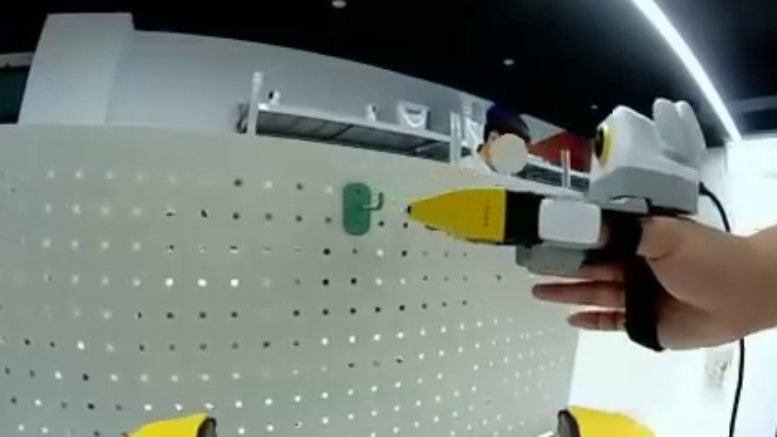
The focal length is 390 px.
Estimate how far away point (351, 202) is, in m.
0.331
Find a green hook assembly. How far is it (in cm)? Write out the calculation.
Position in the image: (359, 211)
Edges: (362, 183), (362, 234)
Span in pixels = 234 - 183 = 51 px
True span ≈ 4.5 cm
Distance = focal length × true span / span in pixels = 390 × 4.5 / 51 = 34.4 cm
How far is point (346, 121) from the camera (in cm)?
247.4
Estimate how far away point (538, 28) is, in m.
2.579
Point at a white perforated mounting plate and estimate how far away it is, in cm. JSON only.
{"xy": [267, 322], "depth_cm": 29.7}
